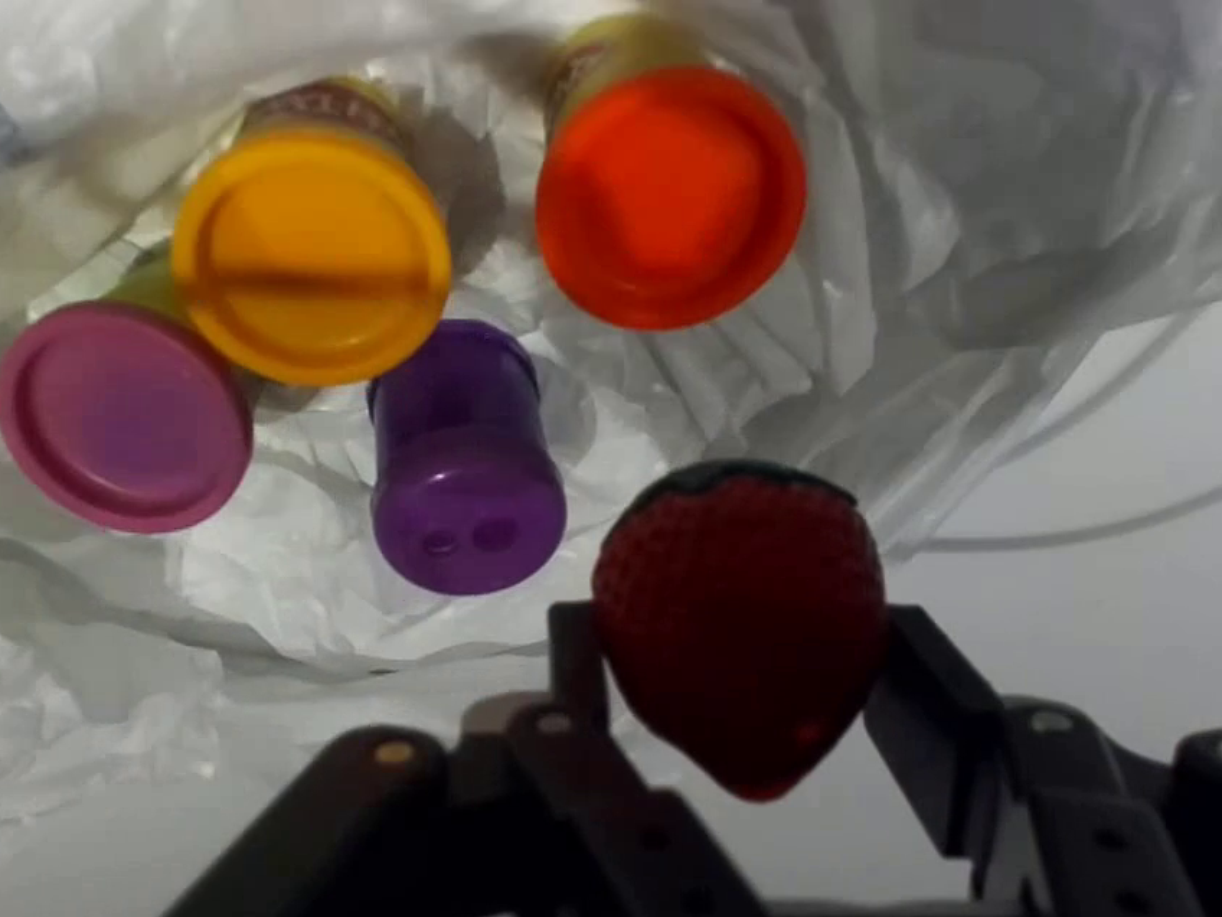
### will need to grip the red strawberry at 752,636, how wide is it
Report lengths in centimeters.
roughly 4.5 centimeters

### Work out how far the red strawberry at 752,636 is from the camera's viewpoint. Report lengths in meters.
roughly 0.153 meters

